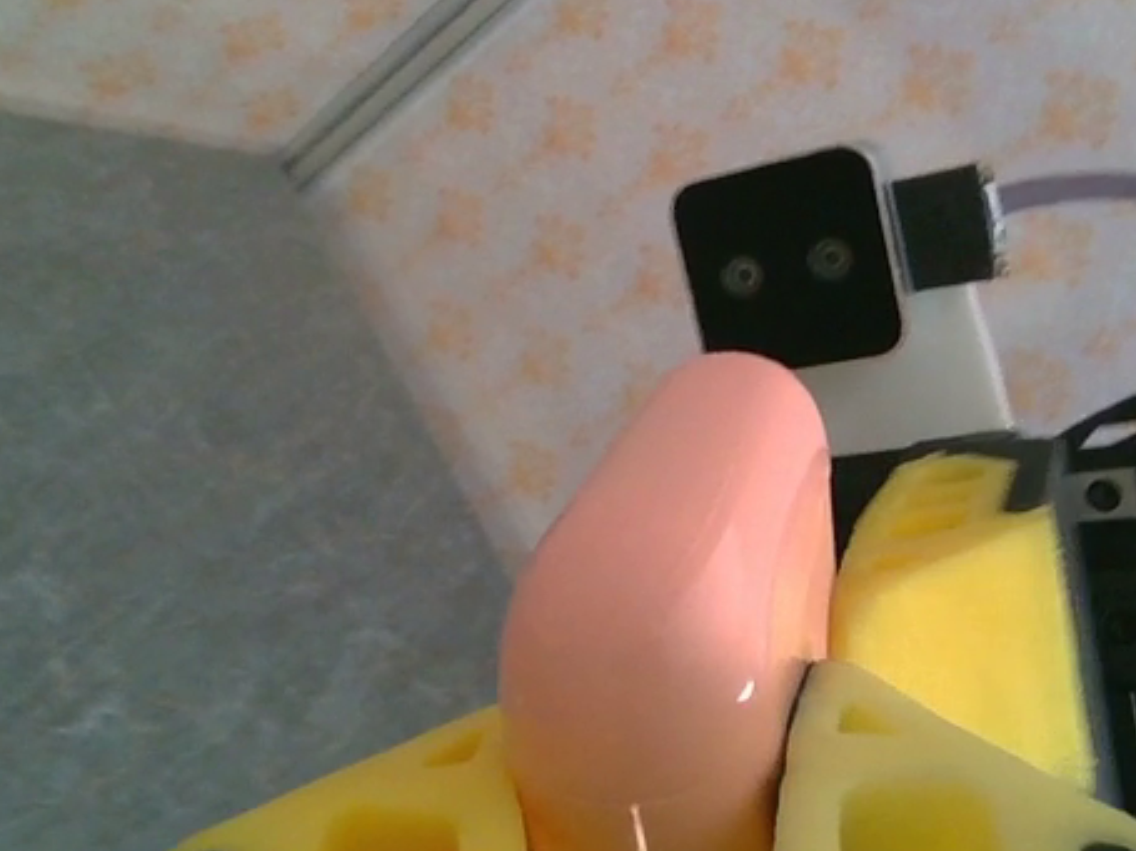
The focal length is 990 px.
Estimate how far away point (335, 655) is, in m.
0.586
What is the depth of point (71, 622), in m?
0.466
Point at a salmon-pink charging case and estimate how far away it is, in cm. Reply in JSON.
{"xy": [670, 605], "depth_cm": 7.1}
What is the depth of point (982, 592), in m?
0.115
